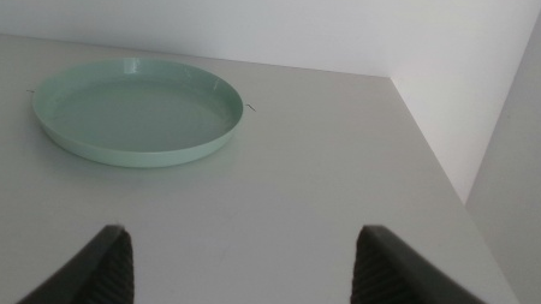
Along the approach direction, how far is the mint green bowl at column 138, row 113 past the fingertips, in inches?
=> 14.4
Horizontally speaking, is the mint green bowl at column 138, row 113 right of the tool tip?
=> Nope.
